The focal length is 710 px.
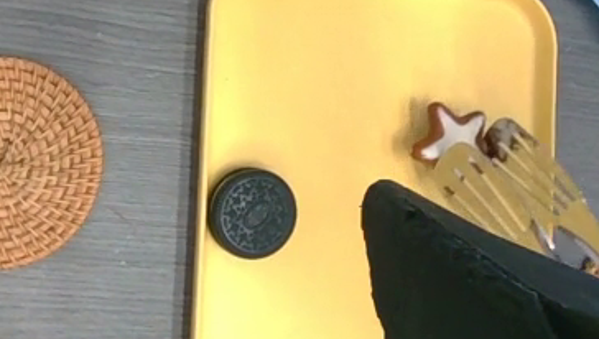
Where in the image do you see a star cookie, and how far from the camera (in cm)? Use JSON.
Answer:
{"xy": [450, 132], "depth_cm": 41.7}

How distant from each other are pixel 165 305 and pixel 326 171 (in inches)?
4.37

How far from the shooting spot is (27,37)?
315 mm

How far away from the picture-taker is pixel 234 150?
0.366 metres

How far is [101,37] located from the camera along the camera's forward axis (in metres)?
0.332

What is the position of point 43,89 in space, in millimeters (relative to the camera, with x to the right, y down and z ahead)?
(-119, -37, 316)

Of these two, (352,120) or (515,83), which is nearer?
(352,120)

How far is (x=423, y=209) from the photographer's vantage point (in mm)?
125

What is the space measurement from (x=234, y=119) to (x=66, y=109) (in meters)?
0.087

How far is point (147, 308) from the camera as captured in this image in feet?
1.154

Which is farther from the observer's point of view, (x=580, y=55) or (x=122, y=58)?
(x=580, y=55)

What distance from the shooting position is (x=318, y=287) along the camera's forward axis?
394 mm

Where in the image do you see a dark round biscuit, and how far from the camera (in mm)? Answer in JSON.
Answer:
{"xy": [252, 211], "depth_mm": 361}

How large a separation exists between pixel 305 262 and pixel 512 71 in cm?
17.3

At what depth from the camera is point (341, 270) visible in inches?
15.77

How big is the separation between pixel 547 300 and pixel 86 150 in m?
0.271

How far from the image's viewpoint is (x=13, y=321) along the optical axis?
1.051 feet

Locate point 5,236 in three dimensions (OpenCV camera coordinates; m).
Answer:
(-0.134, 0.032, 0.312)

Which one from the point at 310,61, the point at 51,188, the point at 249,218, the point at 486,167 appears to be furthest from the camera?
the point at 486,167
